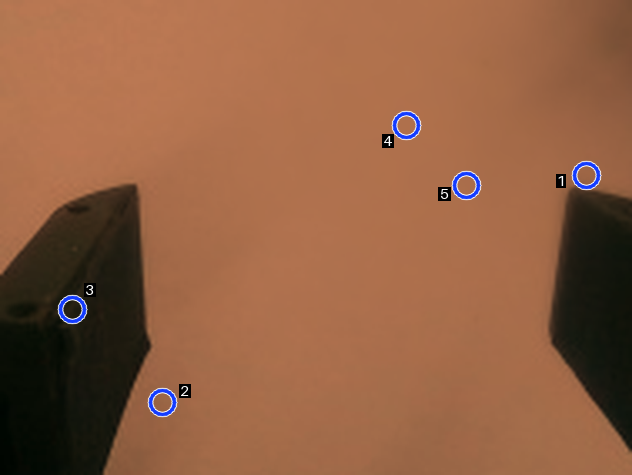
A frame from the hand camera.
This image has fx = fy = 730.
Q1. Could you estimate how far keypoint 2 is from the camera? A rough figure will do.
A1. About 0.15 m.

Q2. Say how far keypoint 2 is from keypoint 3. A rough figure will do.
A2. My estimate is 0.09 m.

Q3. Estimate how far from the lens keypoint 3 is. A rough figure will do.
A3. 0.07 m from the camera.

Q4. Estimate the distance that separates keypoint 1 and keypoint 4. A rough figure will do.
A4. Somewhere around 0.07 m.

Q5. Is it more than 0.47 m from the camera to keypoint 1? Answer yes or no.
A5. No

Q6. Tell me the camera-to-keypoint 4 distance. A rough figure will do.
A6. 0.22 m.

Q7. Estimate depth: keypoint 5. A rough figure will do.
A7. Close to 0.22 m.

